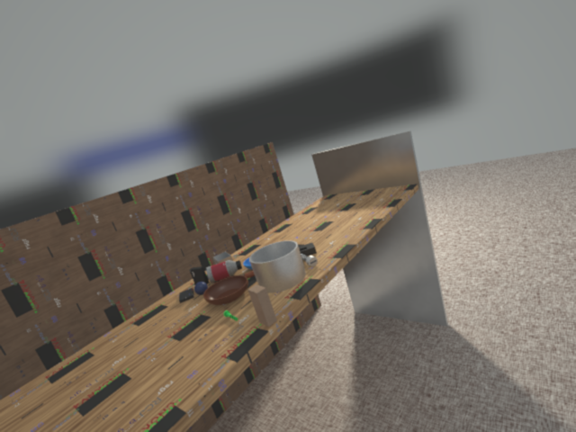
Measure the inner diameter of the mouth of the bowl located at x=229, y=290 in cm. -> 12.3
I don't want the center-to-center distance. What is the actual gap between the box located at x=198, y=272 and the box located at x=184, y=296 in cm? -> 2.6
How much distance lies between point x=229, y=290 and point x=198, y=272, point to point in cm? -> 15.5
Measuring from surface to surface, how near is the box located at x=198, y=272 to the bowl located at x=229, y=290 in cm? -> 10.5
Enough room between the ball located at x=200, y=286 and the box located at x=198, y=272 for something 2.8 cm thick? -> Yes.
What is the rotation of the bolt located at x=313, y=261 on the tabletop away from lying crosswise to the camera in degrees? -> 63
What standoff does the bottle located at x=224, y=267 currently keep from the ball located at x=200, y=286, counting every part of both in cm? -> 3.3
